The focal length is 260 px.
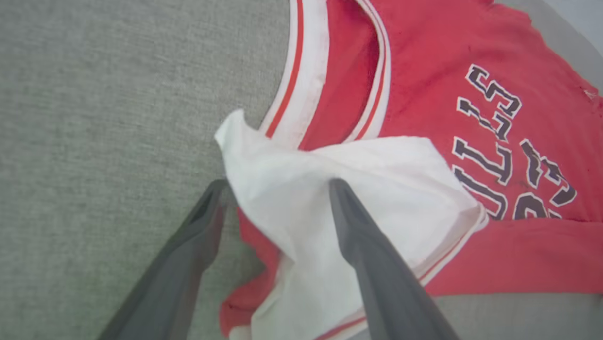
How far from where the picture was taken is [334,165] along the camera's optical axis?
12.1 cm

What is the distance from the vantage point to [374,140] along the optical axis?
0.145m

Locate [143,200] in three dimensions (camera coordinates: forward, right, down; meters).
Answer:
(0.108, -0.067, 0.013)

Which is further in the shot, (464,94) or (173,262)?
(464,94)

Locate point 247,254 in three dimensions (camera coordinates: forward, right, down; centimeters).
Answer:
(12.5, -2.6, 4.1)

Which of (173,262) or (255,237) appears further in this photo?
(255,237)

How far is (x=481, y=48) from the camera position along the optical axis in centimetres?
21.5

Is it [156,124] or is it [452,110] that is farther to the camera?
[452,110]

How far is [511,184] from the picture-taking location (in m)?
0.203

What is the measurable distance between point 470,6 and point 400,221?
8.23 inches

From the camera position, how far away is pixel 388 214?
13.7 cm

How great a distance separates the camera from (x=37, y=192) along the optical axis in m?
0.092

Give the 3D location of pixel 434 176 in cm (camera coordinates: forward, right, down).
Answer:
(14.9, 7.5, 0.4)

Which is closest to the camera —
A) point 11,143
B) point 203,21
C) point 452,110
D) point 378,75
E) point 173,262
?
point 173,262

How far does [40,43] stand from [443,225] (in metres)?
0.213

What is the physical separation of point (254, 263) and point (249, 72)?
0.316ft

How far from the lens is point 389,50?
16.6 cm

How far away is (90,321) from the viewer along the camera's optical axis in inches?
3.75

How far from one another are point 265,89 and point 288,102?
0.014 m

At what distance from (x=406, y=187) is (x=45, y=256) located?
16.0 cm

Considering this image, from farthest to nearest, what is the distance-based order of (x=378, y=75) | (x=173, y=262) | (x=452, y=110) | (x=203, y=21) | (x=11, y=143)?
(x=452, y=110)
(x=378, y=75)
(x=203, y=21)
(x=11, y=143)
(x=173, y=262)

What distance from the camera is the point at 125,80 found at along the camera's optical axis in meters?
0.110

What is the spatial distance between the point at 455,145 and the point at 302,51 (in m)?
0.122
